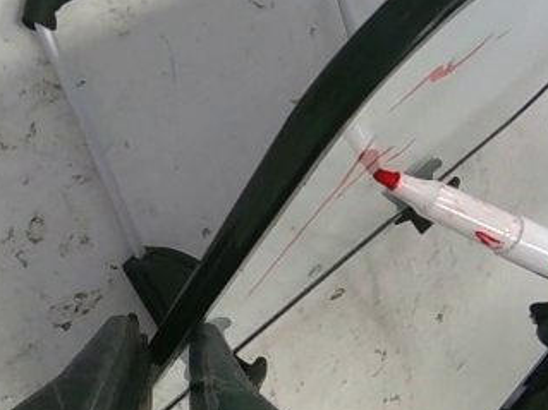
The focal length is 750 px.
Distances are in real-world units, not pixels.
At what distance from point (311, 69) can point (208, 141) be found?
70 mm

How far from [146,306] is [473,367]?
0.853 feet

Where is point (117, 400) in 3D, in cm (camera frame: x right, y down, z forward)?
(-2.1, 2.6, 9.8)

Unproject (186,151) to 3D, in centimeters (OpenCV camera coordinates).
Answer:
(-3.5, -2.0, 28.8)

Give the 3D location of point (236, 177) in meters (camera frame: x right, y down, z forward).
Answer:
(-0.016, -0.011, 0.308)

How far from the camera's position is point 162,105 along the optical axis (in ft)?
0.91

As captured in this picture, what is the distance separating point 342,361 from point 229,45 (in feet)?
0.54

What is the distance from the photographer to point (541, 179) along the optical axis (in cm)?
51.5

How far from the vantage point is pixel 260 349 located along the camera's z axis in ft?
1.06

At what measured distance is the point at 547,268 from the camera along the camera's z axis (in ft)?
0.54

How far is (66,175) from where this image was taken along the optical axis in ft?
0.82

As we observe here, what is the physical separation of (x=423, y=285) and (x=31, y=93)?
0.25 metres

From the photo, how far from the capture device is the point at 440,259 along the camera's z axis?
1.406 feet

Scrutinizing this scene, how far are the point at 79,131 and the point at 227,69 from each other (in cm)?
7.4

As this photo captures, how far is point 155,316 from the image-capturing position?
0.904ft

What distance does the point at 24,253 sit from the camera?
0.783ft

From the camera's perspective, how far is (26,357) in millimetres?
240

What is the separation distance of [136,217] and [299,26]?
0.12m
